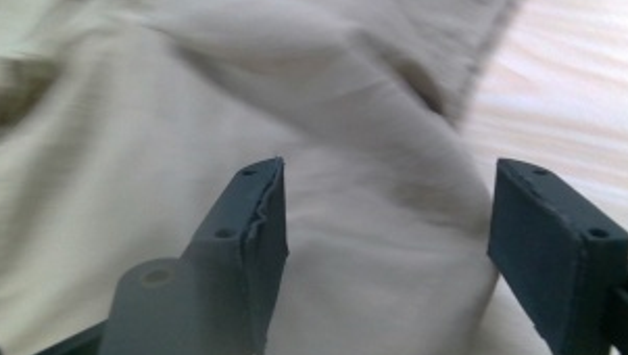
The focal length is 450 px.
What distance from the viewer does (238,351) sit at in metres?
0.079

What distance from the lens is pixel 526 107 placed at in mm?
162

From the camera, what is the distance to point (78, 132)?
20.9cm

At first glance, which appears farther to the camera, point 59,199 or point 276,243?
point 59,199

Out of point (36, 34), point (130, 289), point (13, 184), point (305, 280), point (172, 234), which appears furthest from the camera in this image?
point (36, 34)

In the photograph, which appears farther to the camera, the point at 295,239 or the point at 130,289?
the point at 295,239

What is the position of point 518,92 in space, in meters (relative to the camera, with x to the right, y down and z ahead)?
(0.078, -0.032, 0.167)

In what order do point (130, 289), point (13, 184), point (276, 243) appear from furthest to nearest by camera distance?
point (13, 184), point (276, 243), point (130, 289)

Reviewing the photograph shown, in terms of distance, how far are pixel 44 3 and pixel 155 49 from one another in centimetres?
10.8

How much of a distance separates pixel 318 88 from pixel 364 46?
2.4 cm

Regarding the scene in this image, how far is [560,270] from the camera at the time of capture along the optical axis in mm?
74

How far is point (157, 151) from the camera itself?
190mm

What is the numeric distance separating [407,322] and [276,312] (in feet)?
0.133

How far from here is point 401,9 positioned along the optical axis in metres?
0.191

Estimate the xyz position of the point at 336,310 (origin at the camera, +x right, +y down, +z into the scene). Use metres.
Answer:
(0.007, 0.037, 0.128)

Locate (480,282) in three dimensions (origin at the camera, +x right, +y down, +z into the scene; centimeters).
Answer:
(4.4, 2.8, 11.7)

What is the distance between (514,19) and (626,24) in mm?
43

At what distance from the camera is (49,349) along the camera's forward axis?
2.67 inches

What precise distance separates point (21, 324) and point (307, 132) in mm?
124

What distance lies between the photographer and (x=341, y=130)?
0.560ft

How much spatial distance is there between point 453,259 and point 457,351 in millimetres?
25

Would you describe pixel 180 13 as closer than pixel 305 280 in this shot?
No

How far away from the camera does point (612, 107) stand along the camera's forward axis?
153 mm
